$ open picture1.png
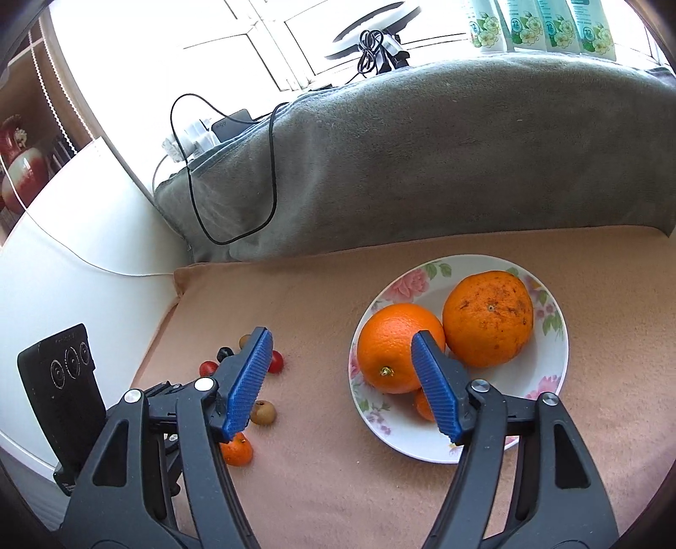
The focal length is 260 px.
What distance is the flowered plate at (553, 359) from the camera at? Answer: Approximately 13.3 cm.
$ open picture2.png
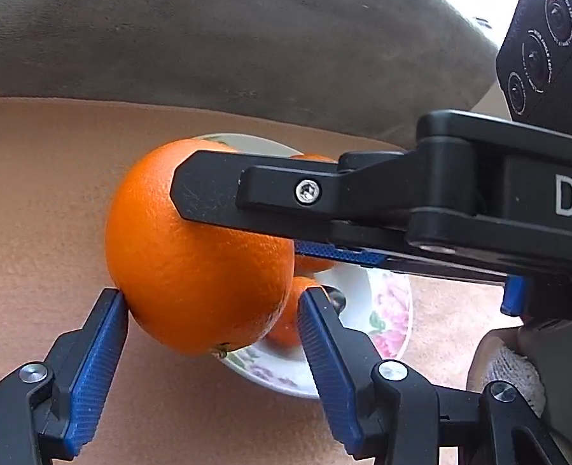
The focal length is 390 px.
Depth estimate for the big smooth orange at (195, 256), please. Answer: Approximately 10.1 cm.
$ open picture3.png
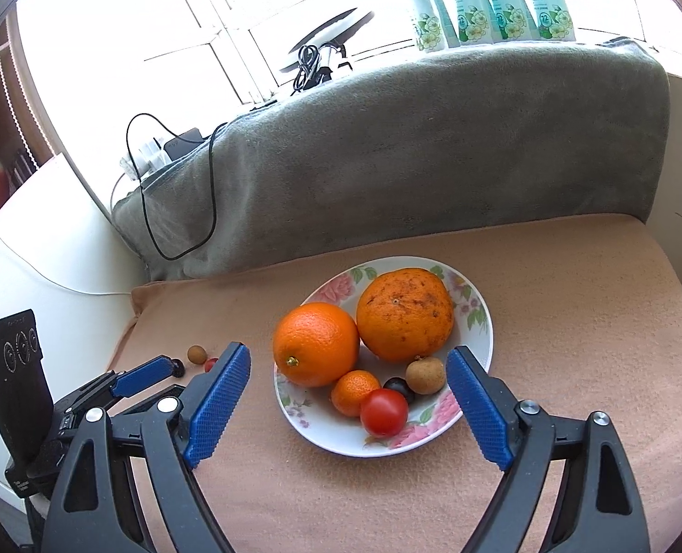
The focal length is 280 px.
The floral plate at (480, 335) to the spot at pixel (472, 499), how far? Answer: Approximately 11.8 cm.
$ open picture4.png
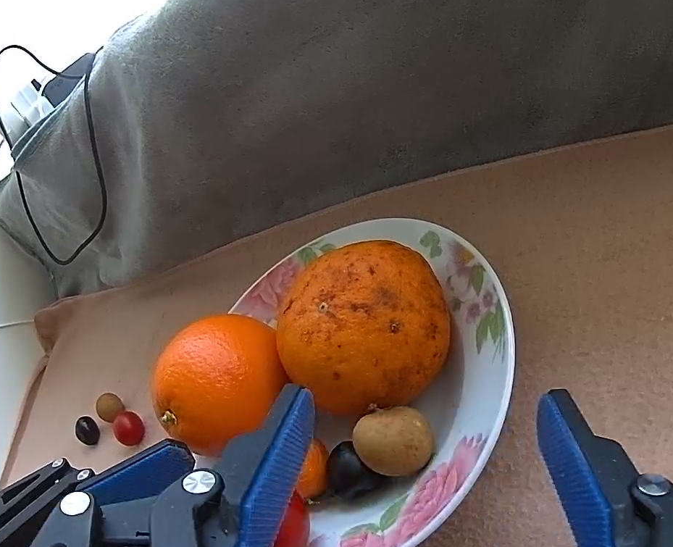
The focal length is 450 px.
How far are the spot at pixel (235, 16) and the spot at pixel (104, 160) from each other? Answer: Approximately 17.7 cm.
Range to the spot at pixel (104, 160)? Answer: Approximately 31.1 cm.
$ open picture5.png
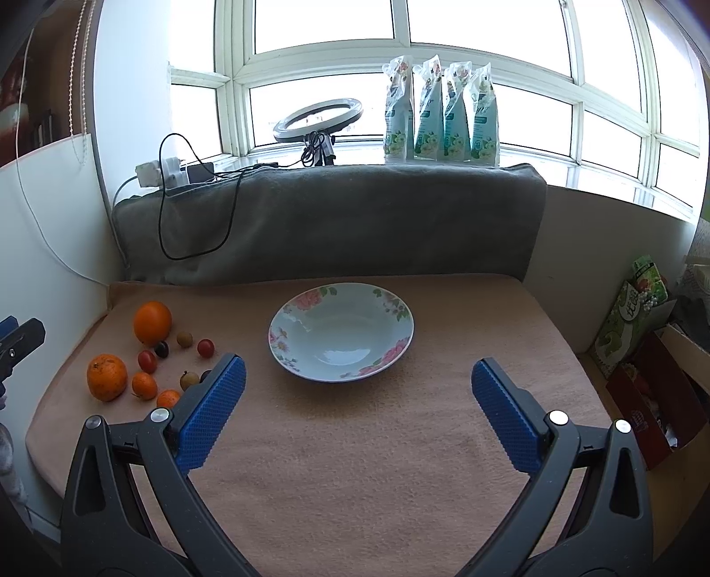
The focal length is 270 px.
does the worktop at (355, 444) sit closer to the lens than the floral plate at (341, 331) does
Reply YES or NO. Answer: YES.
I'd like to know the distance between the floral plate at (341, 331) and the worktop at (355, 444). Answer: Approximately 16.4 cm.
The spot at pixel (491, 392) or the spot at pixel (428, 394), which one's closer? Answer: The spot at pixel (491, 392).
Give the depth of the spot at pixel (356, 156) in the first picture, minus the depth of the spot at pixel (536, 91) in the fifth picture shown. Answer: -60.7 cm.
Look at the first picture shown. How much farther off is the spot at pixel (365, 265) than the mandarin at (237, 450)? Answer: Approximately 12.4 cm.
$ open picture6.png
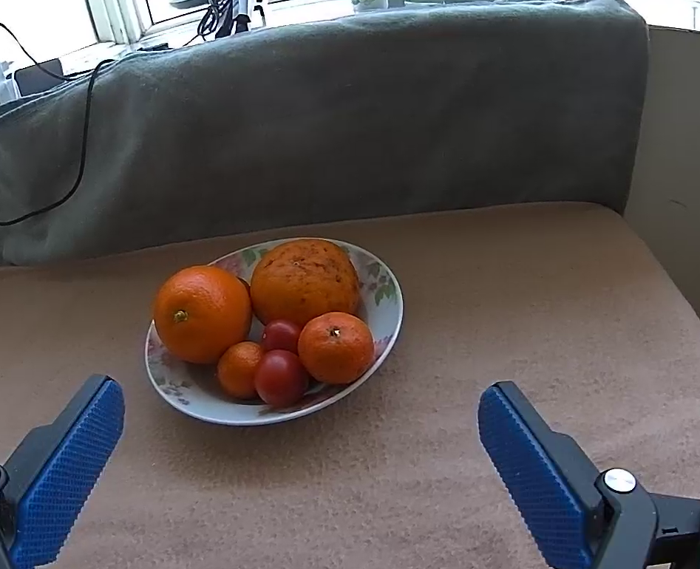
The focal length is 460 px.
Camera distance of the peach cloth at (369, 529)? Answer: Approximately 20.6 cm.
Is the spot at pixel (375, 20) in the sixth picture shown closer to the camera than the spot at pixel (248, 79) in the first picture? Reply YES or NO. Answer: YES.
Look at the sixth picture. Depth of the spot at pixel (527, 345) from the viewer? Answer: Approximately 28.8 cm.
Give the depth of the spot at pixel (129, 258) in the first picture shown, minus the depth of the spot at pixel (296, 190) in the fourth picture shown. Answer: 9.4 cm.
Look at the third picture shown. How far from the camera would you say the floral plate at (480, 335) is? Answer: Approximately 18.3 cm.
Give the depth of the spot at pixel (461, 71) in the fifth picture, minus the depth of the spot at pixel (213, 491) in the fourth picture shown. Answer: 33.2 cm.
